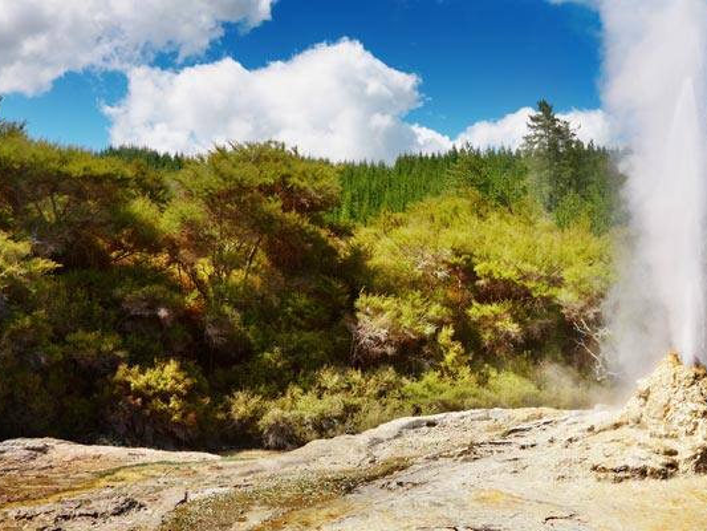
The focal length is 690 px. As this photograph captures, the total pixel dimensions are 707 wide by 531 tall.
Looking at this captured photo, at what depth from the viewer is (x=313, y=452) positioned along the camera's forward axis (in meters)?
10.1

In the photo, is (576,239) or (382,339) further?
(576,239)

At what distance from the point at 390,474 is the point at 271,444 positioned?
7.43 metres

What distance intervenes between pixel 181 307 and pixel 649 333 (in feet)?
39.2

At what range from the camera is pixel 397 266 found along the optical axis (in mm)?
19635

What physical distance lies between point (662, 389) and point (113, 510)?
629 cm

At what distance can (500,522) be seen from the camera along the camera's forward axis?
621cm

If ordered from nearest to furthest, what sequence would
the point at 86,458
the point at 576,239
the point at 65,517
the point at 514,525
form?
the point at 514,525 < the point at 65,517 < the point at 86,458 < the point at 576,239

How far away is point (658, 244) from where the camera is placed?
980cm

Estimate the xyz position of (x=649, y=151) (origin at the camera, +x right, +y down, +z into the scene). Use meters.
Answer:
(4.54, -1.74, 10.19)

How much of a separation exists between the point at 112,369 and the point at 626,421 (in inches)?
453

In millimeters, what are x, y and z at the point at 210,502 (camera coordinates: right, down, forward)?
(-1567, 2613, 7728)

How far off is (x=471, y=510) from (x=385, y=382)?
1019 cm

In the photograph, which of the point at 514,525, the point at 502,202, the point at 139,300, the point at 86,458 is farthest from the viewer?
the point at 502,202

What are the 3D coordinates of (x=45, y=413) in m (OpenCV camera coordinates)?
(-6.30, 3.04, 14.70)

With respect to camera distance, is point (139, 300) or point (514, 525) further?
point (139, 300)

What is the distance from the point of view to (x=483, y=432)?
10.4m

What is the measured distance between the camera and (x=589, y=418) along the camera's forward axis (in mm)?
8806

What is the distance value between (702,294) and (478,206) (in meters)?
19.8

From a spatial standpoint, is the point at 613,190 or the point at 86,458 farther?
the point at 613,190

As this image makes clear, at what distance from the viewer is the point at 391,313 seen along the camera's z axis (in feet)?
56.8

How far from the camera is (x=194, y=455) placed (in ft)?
36.8

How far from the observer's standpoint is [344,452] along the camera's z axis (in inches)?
390
